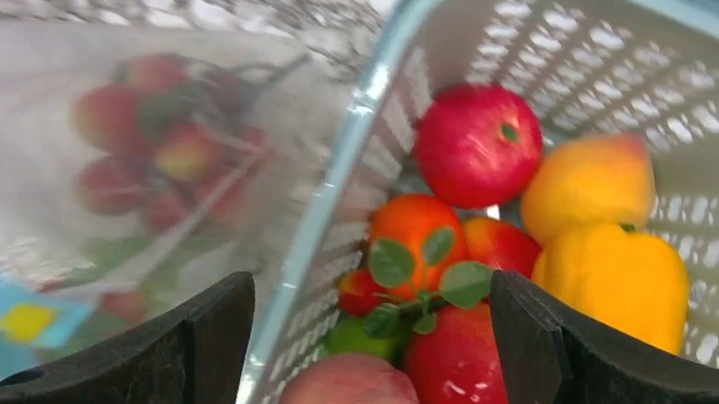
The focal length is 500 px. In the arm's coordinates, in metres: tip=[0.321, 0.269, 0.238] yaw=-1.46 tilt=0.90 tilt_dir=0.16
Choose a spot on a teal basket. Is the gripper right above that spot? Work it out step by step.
Teal basket: pixel (609, 43)
Where the gripper would land: (391, 254)
Offset right in the image ≈ 0.106 m
Offset up in the image ≈ 0.103 m
Image right, in the arm's axes = (cos(yaw), sin(yaw)) = (cos(-1.46), sin(-1.46)) = (0.111, -0.994)
Image up, in the arm's axes = (-sin(yaw), cos(yaw)) = (0.994, 0.111)
Move = offset right · image right + offset up · image up = 0.106 · (0.111, -0.994) + 0.103 · (0.994, 0.111) = (0.114, -0.094) m
New position = tip + move = (0.321, 0.269) + (0.114, -0.094) = (0.435, 0.175) m
Distance to move = √(0.114² + (-0.094)²) = 0.148 m
Lined up (within 0.02 m)? 0.148 ≥ 0.02, so no
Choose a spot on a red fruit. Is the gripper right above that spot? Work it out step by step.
Red fruit: pixel (480, 140)
Where the gripper would land: (391, 254)
Offset right in the image ≈ 0.052 m
Offset up in the image ≈ 0.066 m
Image right, in the arm's axes = (cos(yaw), sin(yaw)) = (cos(-1.46), sin(-1.46)) = (0.111, -0.994)
Image up, in the arm's axes = (-sin(yaw), cos(yaw)) = (0.994, 0.111)
Move = offset right · image right + offset up · image up = 0.052 · (0.111, -0.994) + 0.066 · (0.994, 0.111) = (0.071, -0.044) m
New position = tip + move = (0.321, 0.269) + (0.071, -0.044) = (0.392, 0.225) m
Distance to move = √(0.071² + (-0.044)²) = 0.084 m
Lined up (within 0.02 m)? 0.084 ≥ 0.02, so no
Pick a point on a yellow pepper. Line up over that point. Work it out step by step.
Yellow pepper: pixel (621, 277)
Where the gripper would land: (391, 254)
Offset right in the image ≈ 0.111 m
Offset up in the image ≈ -0.007 m
Image right, in the arm's axes = (cos(yaw), sin(yaw)) = (cos(-1.46), sin(-1.46)) = (0.111, -0.994)
Image up, in the arm's axes = (-sin(yaw), cos(yaw)) = (0.994, 0.111)
Move = offset right · image right + offset up · image up = 0.111 · (0.111, -0.994) + (-0.007) · (0.994, 0.111) = (0.005, -0.111) m
New position = tip + move = (0.321, 0.269) + (0.005, -0.111) = (0.326, 0.158) m
Distance to move = √(0.005² + (-0.111)²) = 0.111 m
Lined up already (within 0.02 m)? 0.111 ≥ 0.02, so no
